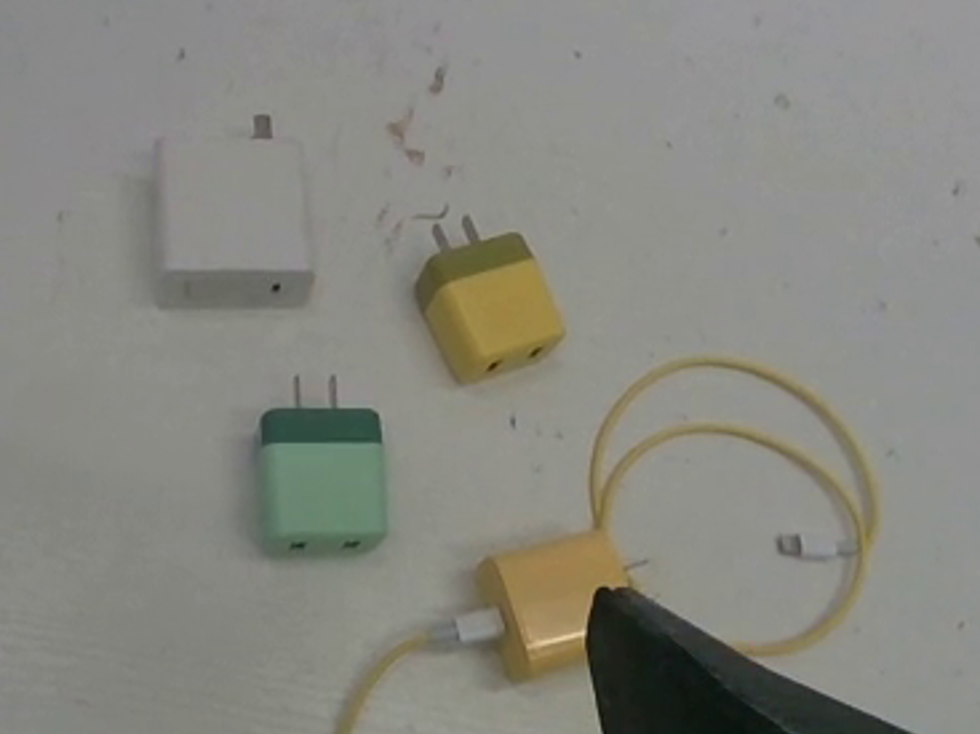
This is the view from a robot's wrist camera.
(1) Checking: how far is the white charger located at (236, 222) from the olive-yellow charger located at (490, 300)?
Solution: 9.4 cm
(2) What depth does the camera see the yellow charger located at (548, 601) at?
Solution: 34.0 cm
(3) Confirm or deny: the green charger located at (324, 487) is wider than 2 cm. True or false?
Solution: true
